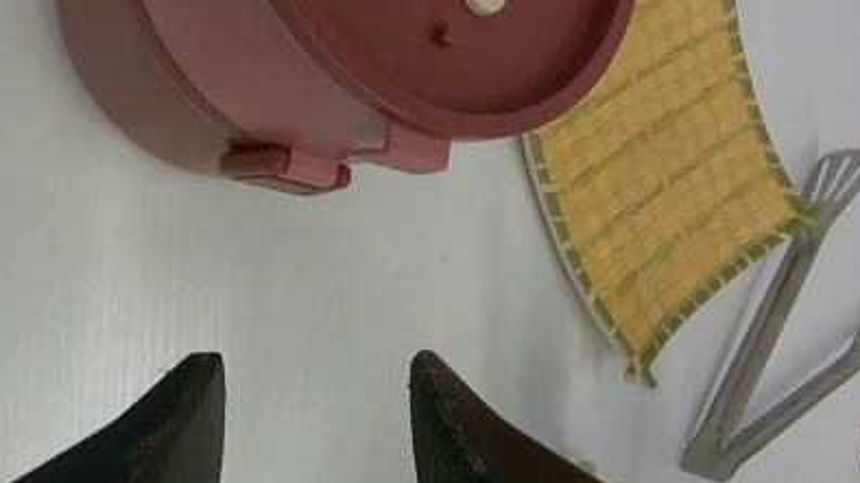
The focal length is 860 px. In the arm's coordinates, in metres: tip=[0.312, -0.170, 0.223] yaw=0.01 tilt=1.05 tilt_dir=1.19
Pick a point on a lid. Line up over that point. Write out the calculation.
Lid: at (481, 44)
Spot straight below the gripper: (20, 342)
Gap right in the picture ~ 0.088 m
Gap up in the picture ~ 0.086 m
Picture right, in the arm's axes = (cos(yaw), sin(yaw)) = (cos(0.01), sin(0.01)) = (1.000, 0.010)
Picture up, in the arm's axes = (-sin(yaw), cos(yaw)) = (-0.010, 1.000)
Move = gap right * picture right + gap up * picture up = 0.088 * (1.000, 0.010) + 0.086 * (-0.010, 1.000) = (0.087, 0.087) m
Target = tip + move = (0.312, -0.170) + (0.087, 0.087) = (0.399, -0.083) m
Length of the move = sqrt(0.087**2 + 0.087**2) = 0.123 m
Lined up already (within 0.02 m)? 0.123 >= 0.02, so no
